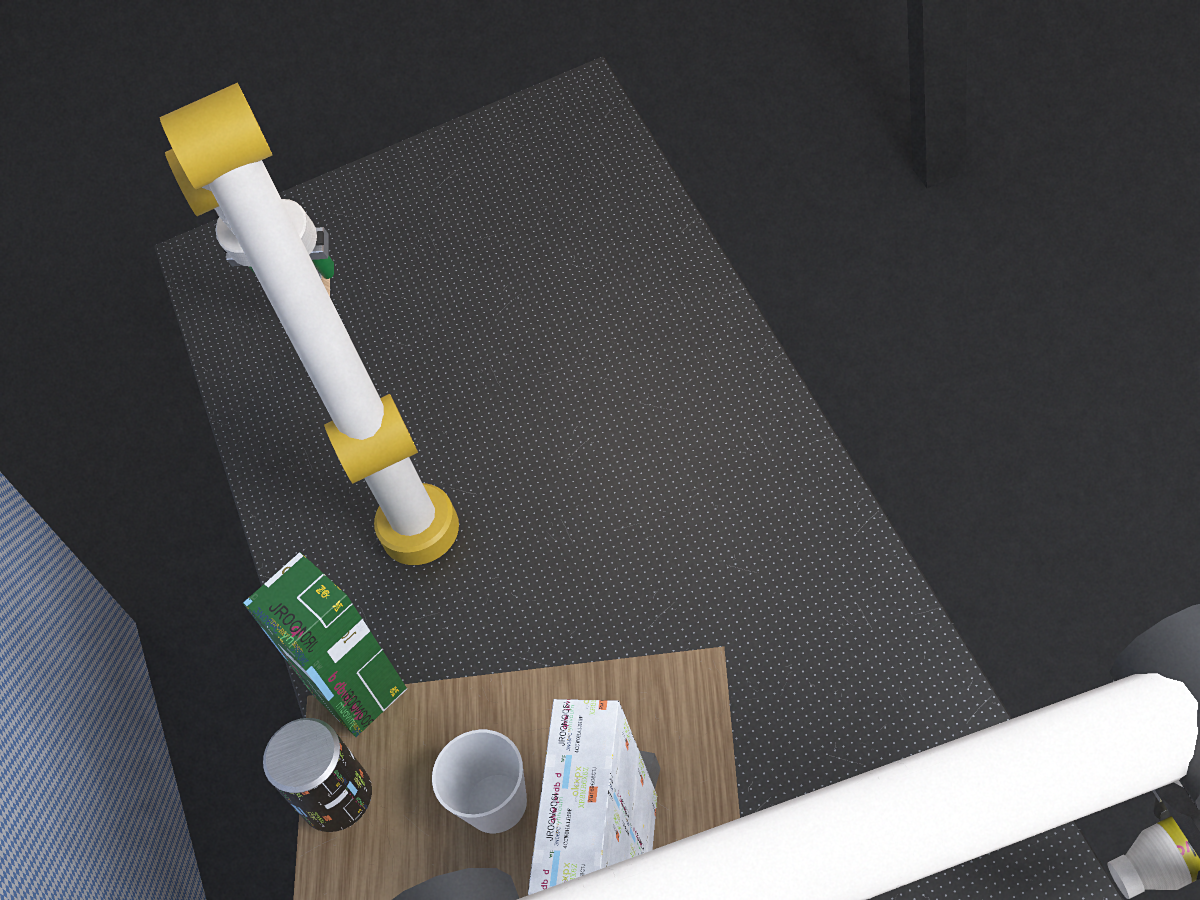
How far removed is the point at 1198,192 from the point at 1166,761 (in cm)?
201.9

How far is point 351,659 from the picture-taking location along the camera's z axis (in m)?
1.546

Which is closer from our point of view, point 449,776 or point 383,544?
point 449,776

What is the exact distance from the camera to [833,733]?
5.051 feet

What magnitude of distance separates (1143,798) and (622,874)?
150.5cm

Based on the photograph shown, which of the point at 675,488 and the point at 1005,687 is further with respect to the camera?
the point at 1005,687

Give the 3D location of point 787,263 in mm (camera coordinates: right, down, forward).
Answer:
(325, -324, 2826)

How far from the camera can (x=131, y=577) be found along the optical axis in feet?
8.891

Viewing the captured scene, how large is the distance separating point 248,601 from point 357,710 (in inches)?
6.99

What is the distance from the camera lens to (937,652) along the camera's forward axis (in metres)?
1.566

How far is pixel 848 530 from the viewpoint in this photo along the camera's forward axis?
1657mm

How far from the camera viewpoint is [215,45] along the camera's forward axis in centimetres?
342.9

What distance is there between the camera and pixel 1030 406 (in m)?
2.577

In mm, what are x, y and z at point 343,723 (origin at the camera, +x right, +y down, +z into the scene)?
(-255, 272, 1617)

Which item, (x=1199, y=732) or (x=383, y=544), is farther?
(x=383, y=544)

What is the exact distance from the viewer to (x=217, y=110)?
4.395 ft

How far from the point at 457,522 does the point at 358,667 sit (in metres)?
0.233
